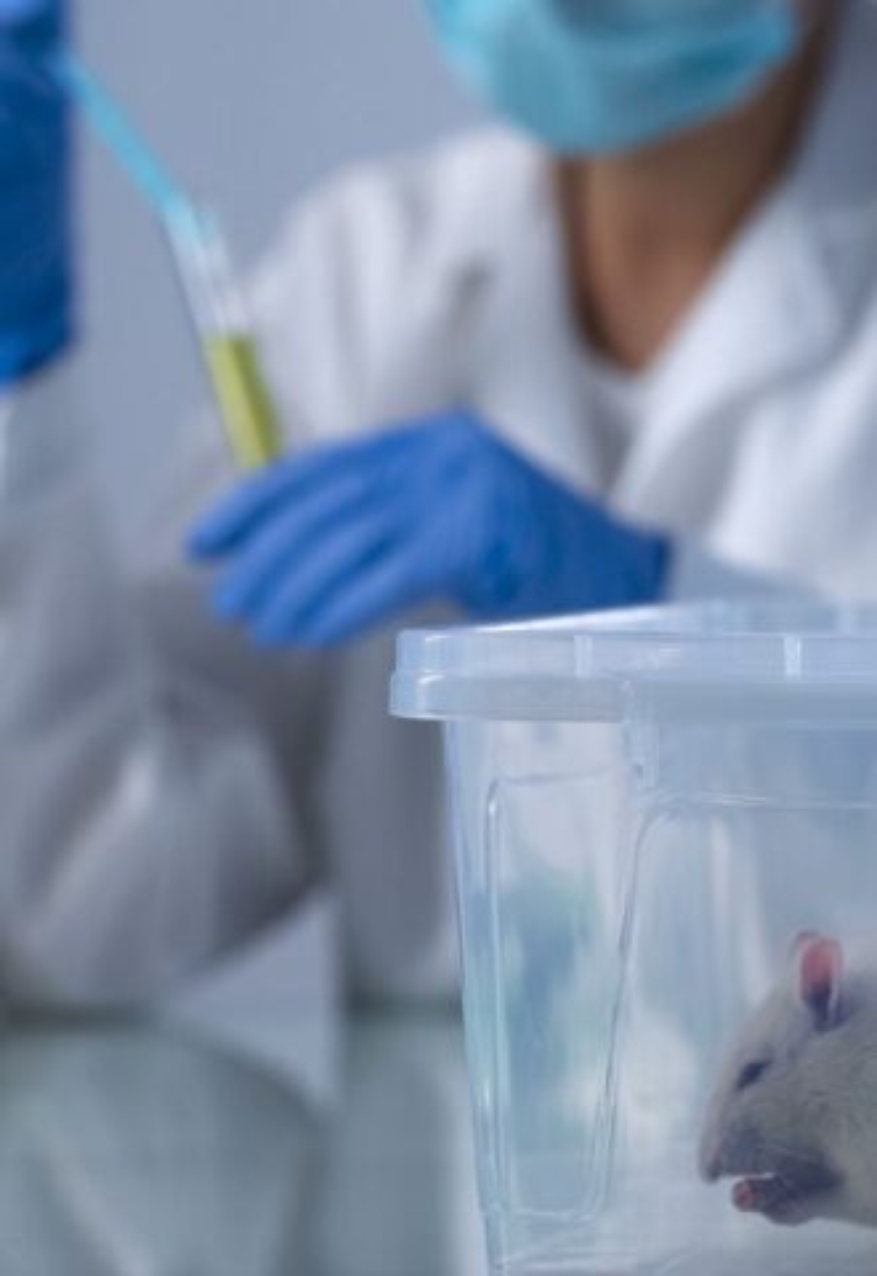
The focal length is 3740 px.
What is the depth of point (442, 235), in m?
1.587
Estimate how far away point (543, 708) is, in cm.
92.7
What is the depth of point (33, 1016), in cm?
152.4
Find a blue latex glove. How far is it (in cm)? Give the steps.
Position in the image: (415, 538)
Edge pixels: (192, 543), (660, 538)
Apparent size = sqrt((660 - 192)^2 + (543 - 538)^2) = 468 px
Actual size: about 17.0 cm
Depth = focal length * actual size / apparent size = 3740 * 17.0 / 468 = 135.9 cm
